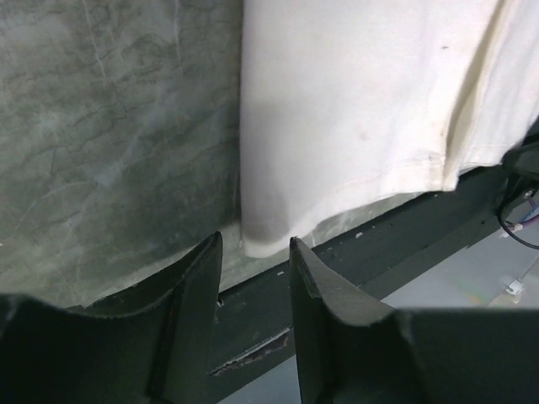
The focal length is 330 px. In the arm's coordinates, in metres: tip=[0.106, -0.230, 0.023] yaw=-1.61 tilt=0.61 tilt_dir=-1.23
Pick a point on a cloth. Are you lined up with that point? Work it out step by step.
Cloth: at (373, 98)
Where the gripper would land, going straight down: (244, 230)
Error right in the image: about 0.074 m
Error up in the image: about 0.049 m
Image right, in the arm's axes = (cos(yaw), sin(yaw)) = (cos(-1.61), sin(-1.61)) = (-0.039, -0.999)
Image up, in the arm's axes = (-sin(yaw), cos(yaw)) = (0.999, -0.039)
Move = error right * image right + error up * image up = 0.074 * (-0.039, -0.999) + 0.049 * (0.999, -0.039) = (0.046, -0.076) m
Target = tip + move = (0.106, -0.230) + (0.046, -0.076) = (0.152, -0.306) m
Distance to move = sqrt(0.046^2 + (-0.076)^2) = 0.089 m
Lined up (within 0.02 m)? 0.089 >= 0.02, so no
